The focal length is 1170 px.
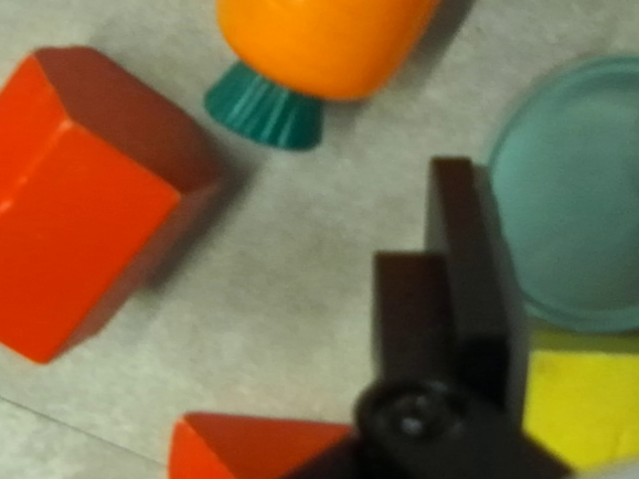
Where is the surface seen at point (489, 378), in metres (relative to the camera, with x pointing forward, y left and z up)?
(0.113, -0.016, -0.013)

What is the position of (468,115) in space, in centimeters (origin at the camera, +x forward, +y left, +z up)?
(22.3, -2.8, 2.4)

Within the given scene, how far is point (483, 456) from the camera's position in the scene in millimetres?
102

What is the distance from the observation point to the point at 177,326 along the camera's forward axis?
23.9 cm

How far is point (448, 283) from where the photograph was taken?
0.402ft

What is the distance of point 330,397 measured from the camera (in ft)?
0.822

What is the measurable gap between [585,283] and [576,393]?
21 millimetres

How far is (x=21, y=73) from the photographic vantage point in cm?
19.0

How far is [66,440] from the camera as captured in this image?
0.250 metres

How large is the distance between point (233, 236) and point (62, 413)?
0.054m

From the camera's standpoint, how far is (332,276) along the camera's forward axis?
0.237m

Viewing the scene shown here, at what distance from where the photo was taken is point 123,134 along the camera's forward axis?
0.189 meters

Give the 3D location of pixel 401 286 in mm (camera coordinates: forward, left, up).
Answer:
(134, -9, -5)

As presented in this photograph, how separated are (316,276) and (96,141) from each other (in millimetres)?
68

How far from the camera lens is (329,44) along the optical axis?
180 mm
